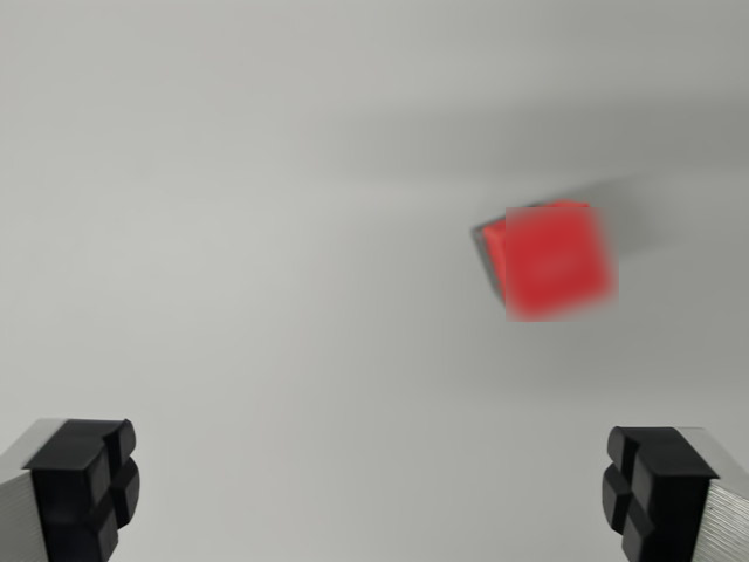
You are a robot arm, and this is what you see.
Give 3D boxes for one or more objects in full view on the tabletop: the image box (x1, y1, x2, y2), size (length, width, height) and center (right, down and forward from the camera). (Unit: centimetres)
1. red cube: [474, 200, 617, 320], [6.8, 5.7, 10.8], [10.8, -2.1, 39.4] cm

